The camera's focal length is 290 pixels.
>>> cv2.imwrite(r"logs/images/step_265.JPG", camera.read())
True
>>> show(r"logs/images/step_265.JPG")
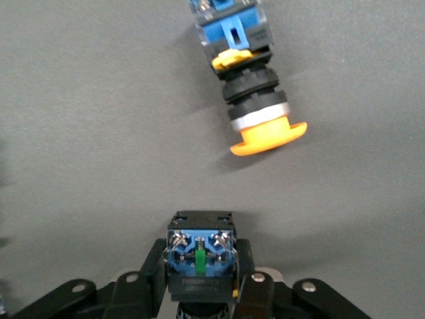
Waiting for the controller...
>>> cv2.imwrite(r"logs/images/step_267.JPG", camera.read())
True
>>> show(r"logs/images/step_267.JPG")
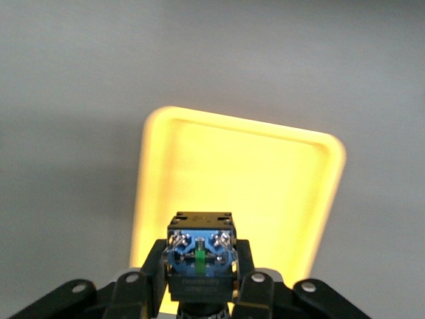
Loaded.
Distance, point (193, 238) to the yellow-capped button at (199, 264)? 1.3 cm
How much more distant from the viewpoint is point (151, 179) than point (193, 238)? 26.1 cm
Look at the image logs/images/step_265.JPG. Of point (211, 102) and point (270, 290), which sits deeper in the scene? point (211, 102)
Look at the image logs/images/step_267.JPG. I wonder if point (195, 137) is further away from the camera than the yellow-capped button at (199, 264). yes
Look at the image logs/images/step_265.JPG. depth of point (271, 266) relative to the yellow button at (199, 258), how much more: 3.2 cm
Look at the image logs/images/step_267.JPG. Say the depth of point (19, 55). 37.9 cm
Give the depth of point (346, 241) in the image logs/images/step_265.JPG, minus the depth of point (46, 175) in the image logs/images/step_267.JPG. -26.2 cm
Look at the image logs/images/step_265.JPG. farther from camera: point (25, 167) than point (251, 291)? yes
